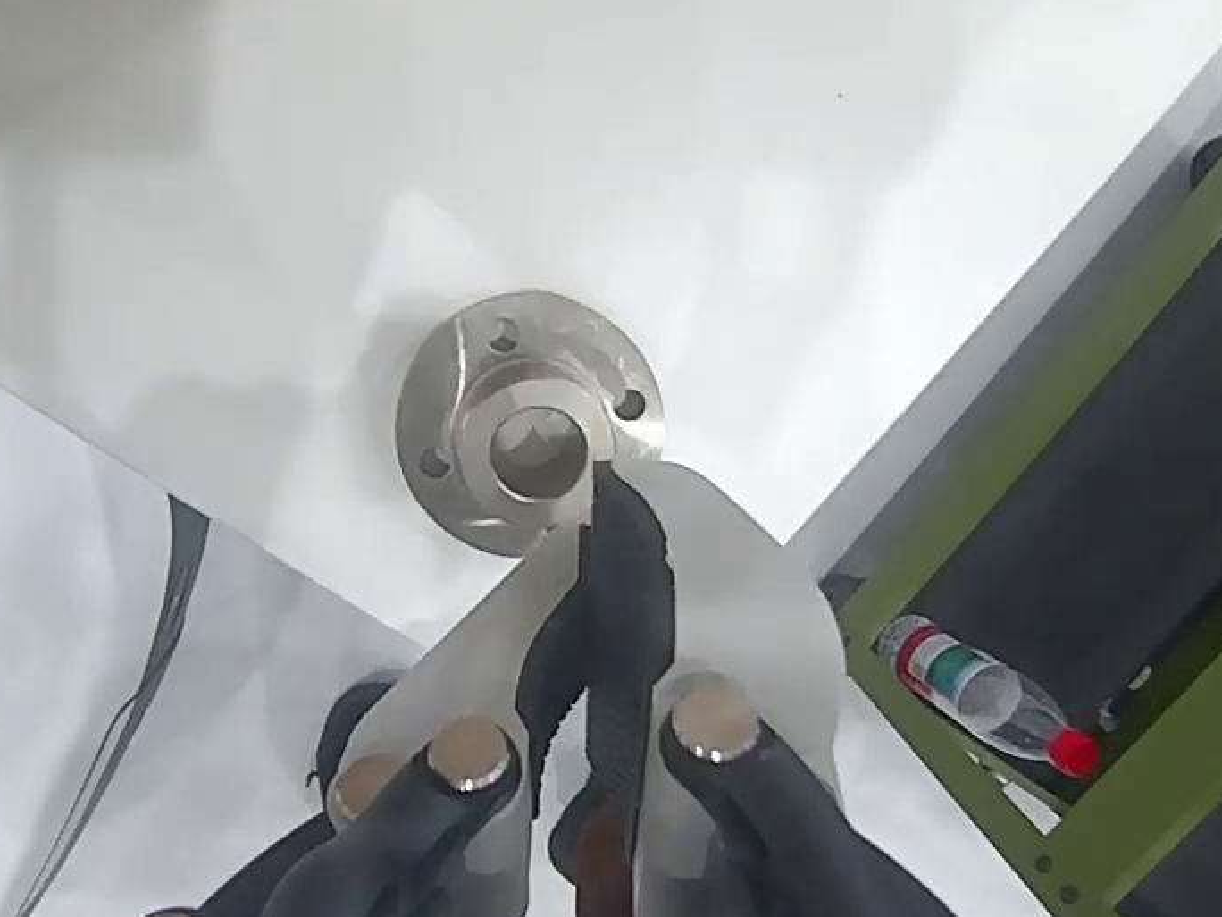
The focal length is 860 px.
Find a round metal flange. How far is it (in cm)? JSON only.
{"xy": [518, 394], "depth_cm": 16.8}
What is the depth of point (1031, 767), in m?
0.832
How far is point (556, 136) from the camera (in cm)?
16.9
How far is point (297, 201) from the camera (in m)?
0.166
